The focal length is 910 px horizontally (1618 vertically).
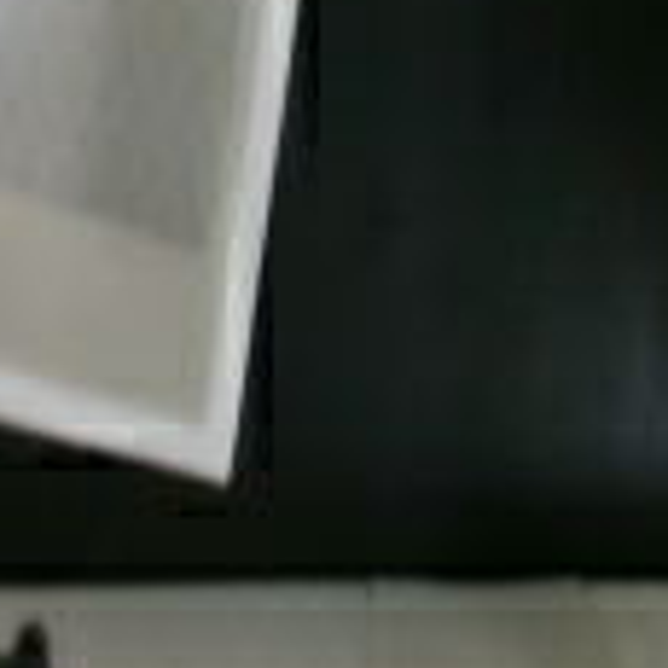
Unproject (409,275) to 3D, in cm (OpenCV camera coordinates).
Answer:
(1.6, -0.7, 19.7)

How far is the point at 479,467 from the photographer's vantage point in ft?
0.690

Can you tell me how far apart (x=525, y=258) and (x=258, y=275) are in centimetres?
5.8

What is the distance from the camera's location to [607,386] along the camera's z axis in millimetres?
208

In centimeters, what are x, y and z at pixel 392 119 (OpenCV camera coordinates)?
(1.2, -2.5, 18.7)

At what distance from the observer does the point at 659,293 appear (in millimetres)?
204

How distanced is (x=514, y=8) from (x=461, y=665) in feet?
0.274

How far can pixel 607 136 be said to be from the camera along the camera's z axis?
19.3 centimetres

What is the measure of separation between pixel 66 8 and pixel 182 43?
2.2 centimetres

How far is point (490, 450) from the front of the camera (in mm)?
209

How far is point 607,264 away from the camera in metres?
0.200

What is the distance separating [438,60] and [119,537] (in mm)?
91

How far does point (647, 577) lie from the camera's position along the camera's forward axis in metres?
0.224

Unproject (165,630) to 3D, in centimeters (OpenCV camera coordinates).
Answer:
(-3.6, 3.6, 20.3)

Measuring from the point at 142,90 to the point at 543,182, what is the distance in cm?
8.4

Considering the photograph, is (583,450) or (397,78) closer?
(397,78)

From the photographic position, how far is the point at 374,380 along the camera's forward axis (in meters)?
0.202

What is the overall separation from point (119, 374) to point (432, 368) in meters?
0.070

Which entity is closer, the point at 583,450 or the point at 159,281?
the point at 159,281

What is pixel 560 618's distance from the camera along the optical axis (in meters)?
0.219

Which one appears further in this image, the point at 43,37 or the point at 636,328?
the point at 636,328
